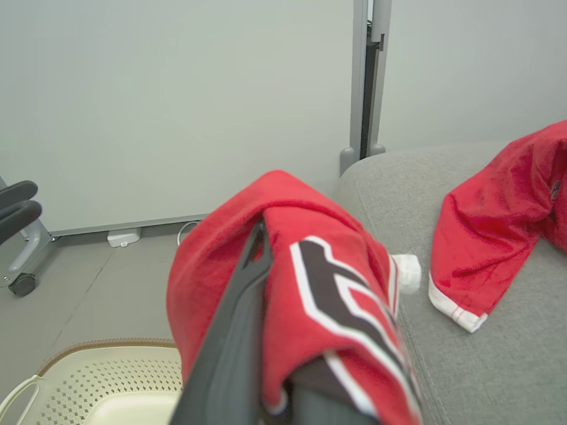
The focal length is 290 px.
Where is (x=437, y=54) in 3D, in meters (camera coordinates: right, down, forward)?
(0.343, -0.353, 0.628)

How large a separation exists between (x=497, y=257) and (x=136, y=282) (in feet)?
2.624

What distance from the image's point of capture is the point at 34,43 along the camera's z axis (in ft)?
1.874

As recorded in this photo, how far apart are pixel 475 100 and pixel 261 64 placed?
1.727ft

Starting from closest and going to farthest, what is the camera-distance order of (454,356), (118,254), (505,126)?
(454,356)
(505,126)
(118,254)

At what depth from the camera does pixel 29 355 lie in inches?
24.42

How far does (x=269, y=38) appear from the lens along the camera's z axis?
59.7 cm

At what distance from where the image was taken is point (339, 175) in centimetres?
80.5

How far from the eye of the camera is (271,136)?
72.7 cm

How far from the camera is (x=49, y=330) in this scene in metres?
0.668

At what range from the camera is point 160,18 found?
0.563m

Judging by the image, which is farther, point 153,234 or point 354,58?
point 153,234

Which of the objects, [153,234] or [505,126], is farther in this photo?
[153,234]

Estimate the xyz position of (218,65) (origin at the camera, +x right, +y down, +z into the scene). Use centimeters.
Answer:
(-14.3, -32.3, 62.1)

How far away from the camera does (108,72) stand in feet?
2.020

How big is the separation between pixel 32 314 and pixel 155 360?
49.8cm

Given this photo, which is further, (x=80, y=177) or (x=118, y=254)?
(x=118, y=254)

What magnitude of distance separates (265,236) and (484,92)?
2.736 feet

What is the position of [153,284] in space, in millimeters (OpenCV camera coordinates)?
(-345, 192, 758)

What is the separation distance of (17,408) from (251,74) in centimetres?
72.9

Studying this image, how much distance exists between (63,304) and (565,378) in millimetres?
948

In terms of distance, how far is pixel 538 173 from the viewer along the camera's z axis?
0.232m

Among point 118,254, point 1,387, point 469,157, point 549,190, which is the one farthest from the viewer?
point 118,254
